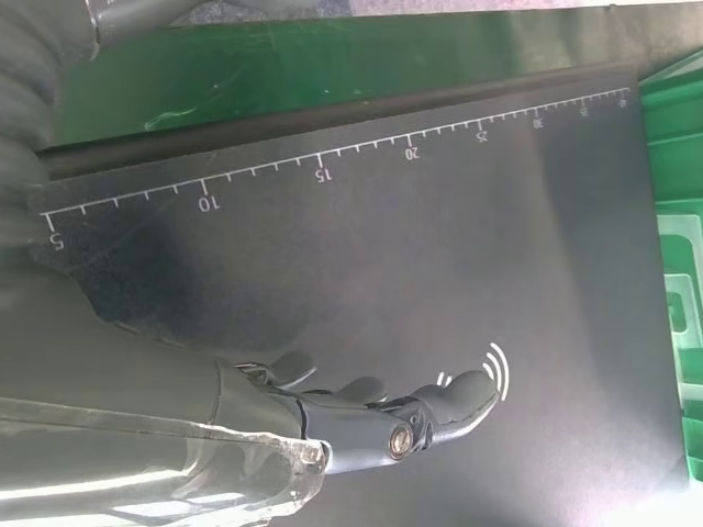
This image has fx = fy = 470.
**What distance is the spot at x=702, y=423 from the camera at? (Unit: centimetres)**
About 40.4 cm from the camera.

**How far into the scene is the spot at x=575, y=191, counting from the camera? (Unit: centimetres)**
It's 29.6 cm away.

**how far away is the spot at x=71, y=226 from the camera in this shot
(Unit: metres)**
I'd say 0.150 m.

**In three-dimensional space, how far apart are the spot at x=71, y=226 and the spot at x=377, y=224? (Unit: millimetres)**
Somewhere around 117 mm.

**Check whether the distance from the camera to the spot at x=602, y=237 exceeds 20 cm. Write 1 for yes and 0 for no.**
1

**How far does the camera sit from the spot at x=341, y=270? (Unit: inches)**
Close to 8.0 in.

